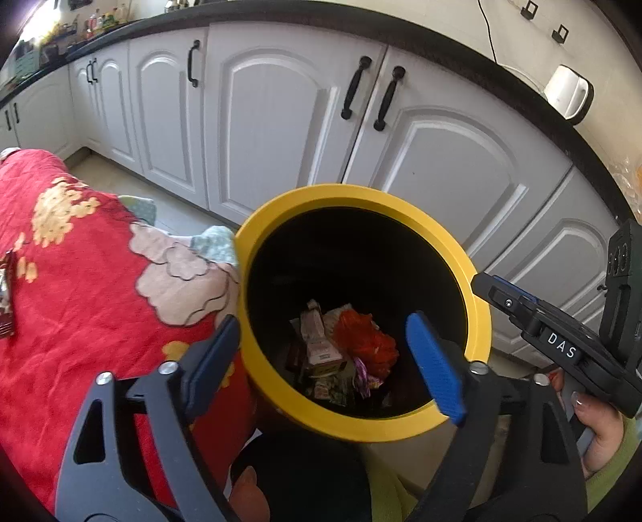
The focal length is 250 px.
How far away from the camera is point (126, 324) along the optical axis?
0.09 meters

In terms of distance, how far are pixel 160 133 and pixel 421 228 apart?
2.615 feet

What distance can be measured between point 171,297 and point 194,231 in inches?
31.10

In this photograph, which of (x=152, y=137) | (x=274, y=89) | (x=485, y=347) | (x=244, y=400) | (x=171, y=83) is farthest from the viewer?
(x=152, y=137)

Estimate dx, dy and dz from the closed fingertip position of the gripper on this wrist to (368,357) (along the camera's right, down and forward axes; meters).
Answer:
(0.068, 0.108, 0.192)

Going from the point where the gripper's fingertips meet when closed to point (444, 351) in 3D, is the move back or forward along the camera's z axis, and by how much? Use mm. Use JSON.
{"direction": "back", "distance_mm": 49}

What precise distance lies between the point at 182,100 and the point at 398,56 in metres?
0.54

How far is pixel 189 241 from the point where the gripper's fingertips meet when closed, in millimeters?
106

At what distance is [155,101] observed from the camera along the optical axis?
0.51 metres

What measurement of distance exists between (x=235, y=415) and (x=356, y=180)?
1.532 ft

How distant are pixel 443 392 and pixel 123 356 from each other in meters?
0.14

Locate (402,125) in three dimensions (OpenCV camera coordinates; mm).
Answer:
(143, -228, 372)

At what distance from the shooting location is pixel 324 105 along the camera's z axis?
0.40 m

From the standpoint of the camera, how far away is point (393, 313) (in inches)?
14.64

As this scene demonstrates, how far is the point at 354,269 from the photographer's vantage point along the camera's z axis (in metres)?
0.36

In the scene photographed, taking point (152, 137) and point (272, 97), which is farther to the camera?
point (152, 137)

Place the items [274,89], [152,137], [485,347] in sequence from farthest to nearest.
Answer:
[152,137] > [274,89] > [485,347]

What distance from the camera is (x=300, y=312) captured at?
1.237 ft

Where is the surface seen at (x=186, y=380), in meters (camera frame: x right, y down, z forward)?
(-0.045, 0.041, 0.066)

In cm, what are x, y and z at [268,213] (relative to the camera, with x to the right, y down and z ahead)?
(-5.2, -4.3, 24.2)

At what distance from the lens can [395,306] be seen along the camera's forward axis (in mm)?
365

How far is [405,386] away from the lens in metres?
0.27

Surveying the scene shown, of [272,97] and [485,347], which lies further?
[272,97]

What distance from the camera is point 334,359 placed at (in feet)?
0.99

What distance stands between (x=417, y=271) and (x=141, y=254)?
30.7 cm

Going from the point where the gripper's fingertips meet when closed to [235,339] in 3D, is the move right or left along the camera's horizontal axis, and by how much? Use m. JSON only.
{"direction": "left", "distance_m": 0.038}

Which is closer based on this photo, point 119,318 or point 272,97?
point 119,318
